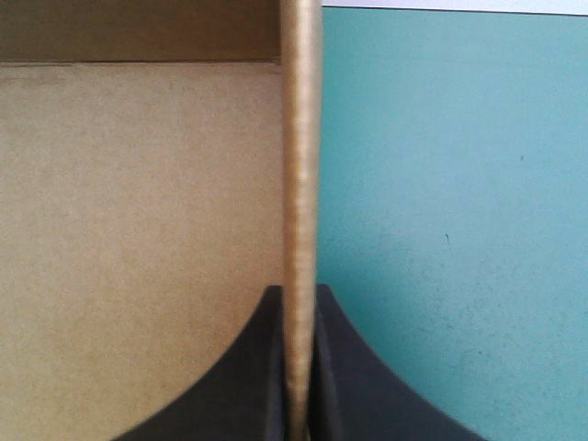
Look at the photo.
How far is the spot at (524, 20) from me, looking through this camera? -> From the viewpoint of this photo, the spot at (524, 20) is 40.4 centimeters away.
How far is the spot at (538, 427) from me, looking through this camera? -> From the viewpoint of this photo, the spot at (538, 427) is 31.0 centimeters away.
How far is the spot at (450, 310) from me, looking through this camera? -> From the viewpoint of this photo, the spot at (450, 310) is 34.7 centimeters away.
